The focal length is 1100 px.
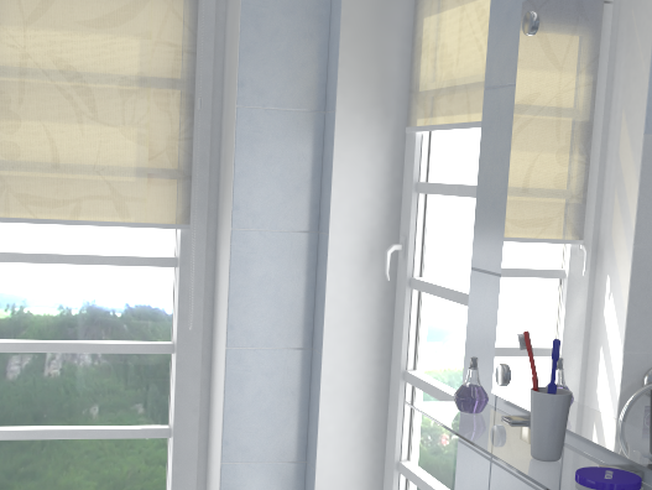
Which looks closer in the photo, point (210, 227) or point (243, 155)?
point (243, 155)

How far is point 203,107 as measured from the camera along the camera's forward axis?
10.4 feet

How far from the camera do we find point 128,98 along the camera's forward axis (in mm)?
3098

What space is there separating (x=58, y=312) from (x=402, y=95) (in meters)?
1.14

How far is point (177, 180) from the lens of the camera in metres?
3.15

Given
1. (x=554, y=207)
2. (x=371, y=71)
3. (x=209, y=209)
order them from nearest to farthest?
(x=554, y=207) → (x=371, y=71) → (x=209, y=209)

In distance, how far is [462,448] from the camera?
6.85 feet

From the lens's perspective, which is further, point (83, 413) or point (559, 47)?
point (83, 413)

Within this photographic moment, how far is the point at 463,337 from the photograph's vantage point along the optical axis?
2624 millimetres

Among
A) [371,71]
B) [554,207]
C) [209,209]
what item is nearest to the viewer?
[554,207]

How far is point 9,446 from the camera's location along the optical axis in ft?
10.2

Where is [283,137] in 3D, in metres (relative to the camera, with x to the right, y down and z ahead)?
(-0.12, -0.29, 3.06)

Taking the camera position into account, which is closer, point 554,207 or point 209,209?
point 554,207

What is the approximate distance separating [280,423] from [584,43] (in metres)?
1.71

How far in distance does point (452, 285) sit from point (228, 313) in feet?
2.24

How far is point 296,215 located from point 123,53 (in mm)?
658

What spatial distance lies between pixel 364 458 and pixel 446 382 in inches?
19.5

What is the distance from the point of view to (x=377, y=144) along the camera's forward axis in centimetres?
303

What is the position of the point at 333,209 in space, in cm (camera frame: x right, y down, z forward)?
(2, -10, 301)

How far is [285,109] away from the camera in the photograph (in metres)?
3.05

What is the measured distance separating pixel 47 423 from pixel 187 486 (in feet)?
1.50

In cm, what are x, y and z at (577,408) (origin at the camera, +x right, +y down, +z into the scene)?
(38, 25, 167)

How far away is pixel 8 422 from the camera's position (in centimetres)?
310
